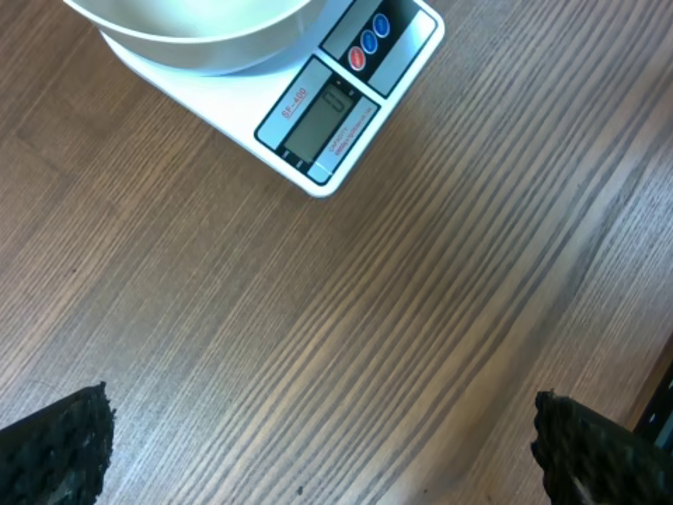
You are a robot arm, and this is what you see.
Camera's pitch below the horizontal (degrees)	83
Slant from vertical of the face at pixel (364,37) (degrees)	83
